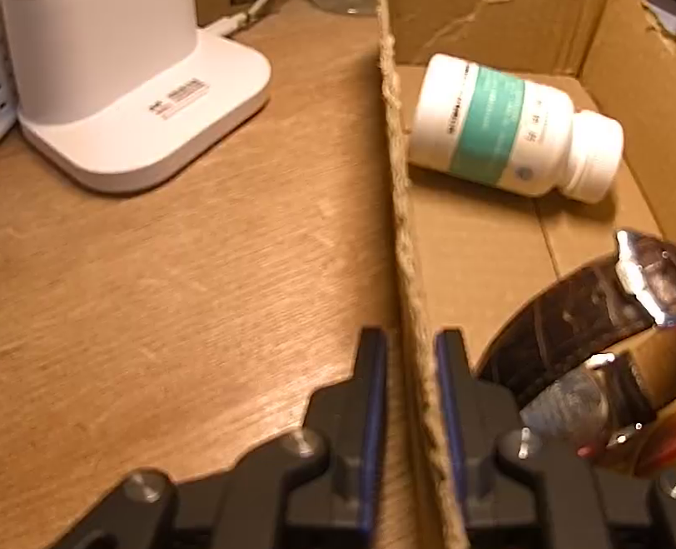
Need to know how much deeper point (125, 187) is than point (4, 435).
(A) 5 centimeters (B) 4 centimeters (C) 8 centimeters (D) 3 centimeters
A
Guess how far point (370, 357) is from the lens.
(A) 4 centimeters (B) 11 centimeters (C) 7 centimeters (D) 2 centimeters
B
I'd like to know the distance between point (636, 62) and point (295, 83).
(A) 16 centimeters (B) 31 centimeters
A
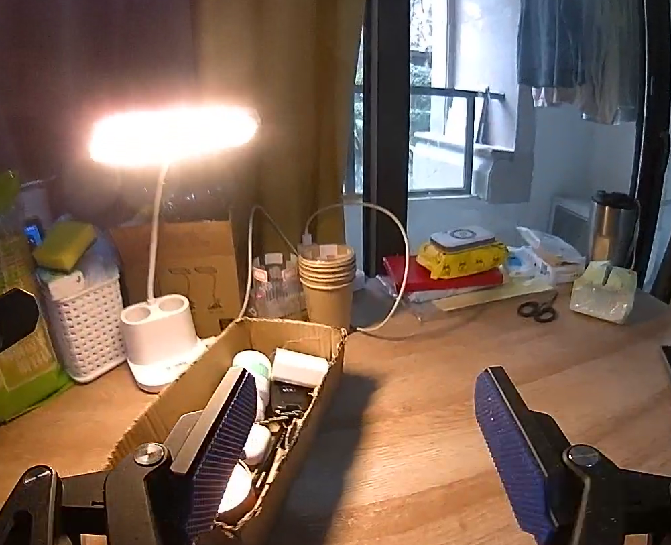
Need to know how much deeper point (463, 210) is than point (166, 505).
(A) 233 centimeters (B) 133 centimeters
A
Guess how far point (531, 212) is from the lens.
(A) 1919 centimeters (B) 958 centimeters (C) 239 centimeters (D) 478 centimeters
C
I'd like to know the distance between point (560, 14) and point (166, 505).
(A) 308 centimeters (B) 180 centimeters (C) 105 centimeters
B
